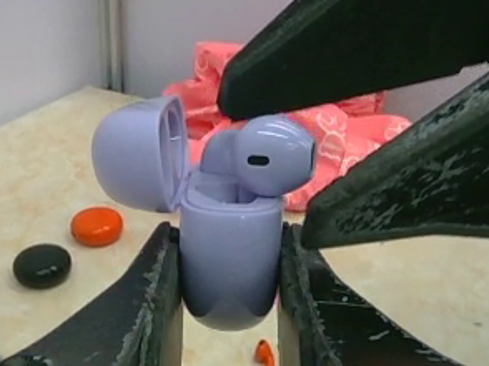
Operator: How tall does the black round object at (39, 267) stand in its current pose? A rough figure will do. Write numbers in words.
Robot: Two centimetres
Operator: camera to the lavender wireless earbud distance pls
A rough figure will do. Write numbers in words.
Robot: Twelve centimetres
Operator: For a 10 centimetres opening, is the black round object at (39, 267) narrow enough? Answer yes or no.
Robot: Yes
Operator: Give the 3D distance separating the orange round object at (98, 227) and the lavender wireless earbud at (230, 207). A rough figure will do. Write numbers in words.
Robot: Fifty centimetres
